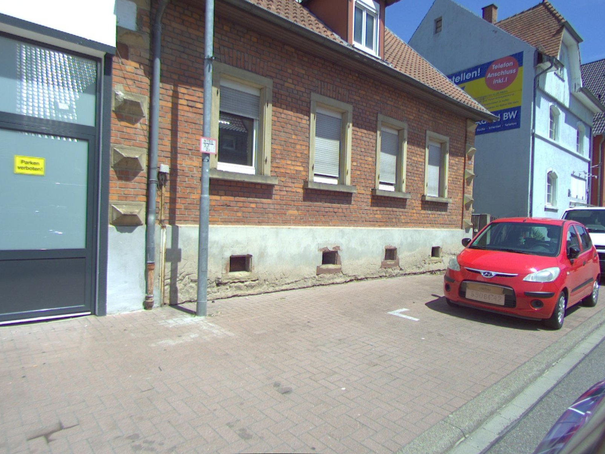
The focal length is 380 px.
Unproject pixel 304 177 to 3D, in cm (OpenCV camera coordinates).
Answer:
(4, -93, 724)

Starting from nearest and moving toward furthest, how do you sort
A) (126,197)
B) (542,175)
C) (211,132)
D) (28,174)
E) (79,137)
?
(28,174), (79,137), (126,197), (211,132), (542,175)

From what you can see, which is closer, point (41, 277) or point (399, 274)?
point (41, 277)

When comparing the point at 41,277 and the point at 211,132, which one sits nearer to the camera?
the point at 41,277

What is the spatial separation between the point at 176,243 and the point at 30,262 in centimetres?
182

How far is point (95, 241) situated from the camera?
476 cm

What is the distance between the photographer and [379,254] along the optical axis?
8.78 m

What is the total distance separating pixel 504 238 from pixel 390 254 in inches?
101

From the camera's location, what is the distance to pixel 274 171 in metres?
6.75

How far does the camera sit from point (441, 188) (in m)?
11.0

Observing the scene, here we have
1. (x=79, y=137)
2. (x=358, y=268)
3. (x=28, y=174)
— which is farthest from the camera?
(x=358, y=268)

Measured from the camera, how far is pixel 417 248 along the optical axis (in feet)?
32.4

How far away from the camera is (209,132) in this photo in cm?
584

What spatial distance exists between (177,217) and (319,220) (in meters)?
3.00

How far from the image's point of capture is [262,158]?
660cm

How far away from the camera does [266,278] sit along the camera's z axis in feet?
21.7

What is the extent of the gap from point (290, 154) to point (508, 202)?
41.4ft

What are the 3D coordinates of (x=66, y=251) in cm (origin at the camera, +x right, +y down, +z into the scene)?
(-297, 29, 455)

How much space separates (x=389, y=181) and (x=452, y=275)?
3.70 m

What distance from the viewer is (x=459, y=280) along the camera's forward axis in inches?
236

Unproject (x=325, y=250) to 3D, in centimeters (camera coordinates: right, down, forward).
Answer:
(46, 45, 761)

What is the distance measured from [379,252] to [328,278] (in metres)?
1.67

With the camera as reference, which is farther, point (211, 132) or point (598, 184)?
point (598, 184)
